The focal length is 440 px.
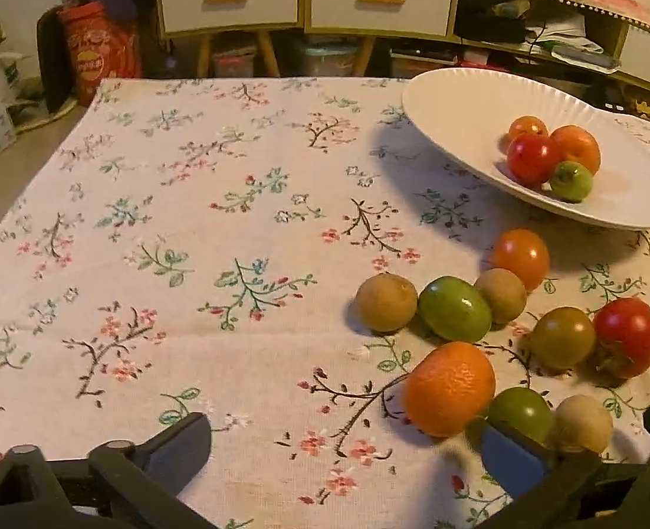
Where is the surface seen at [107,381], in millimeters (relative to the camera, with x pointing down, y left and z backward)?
(49, 98, -174)

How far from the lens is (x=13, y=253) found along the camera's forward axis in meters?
0.23

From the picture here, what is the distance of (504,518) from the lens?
6.1 centimetres

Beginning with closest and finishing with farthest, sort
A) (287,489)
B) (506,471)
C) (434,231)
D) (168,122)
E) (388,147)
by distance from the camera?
(506,471) → (287,489) → (434,231) → (388,147) → (168,122)

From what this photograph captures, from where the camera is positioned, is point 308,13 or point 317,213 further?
point 308,13

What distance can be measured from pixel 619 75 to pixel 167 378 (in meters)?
1.43

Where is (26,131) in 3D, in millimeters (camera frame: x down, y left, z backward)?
(-450, 936, -1109)

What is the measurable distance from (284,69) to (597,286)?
3.847 ft

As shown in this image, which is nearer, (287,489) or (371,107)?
(287,489)

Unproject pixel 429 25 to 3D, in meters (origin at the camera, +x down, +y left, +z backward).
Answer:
(-0.641, -0.265, -1.020)

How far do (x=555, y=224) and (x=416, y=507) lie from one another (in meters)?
0.20

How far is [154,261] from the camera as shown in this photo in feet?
0.74

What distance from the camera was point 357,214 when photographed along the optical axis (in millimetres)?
255

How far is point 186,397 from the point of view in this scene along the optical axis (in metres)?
0.17

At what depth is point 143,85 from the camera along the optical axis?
15.55 inches

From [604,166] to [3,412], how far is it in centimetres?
41.9

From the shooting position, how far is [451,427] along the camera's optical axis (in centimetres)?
14.6

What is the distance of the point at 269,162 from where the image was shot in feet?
0.96

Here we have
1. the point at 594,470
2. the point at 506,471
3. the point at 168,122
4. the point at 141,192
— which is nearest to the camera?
the point at 594,470

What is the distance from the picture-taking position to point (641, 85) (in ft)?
3.39

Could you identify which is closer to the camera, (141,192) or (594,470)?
(594,470)

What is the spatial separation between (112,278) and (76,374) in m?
0.06

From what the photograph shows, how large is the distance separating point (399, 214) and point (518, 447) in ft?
0.57
